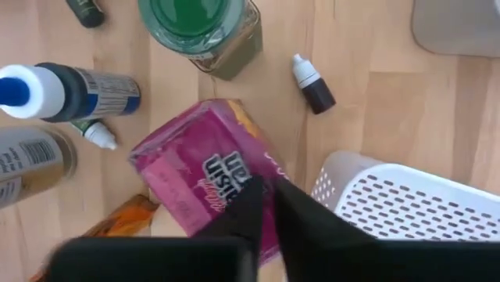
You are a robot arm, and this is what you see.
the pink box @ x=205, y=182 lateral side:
Left.
